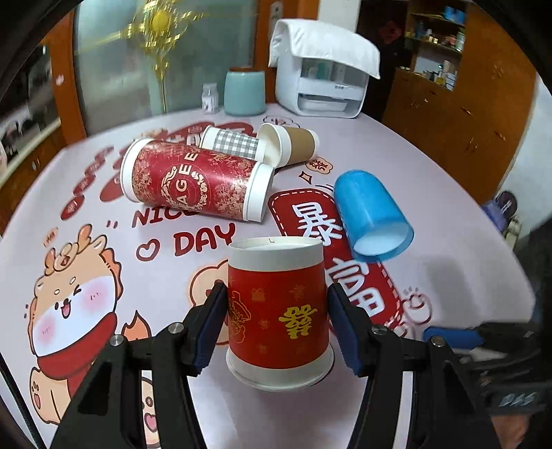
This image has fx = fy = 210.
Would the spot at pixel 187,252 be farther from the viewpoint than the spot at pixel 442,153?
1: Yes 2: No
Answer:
2
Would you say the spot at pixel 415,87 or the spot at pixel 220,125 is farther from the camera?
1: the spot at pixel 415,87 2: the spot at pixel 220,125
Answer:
1
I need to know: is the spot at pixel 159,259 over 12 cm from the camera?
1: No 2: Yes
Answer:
2
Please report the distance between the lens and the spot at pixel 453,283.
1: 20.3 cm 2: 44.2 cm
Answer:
1
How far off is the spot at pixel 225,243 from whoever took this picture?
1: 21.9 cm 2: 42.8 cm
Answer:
1
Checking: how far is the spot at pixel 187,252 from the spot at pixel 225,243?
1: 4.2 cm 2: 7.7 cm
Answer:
1
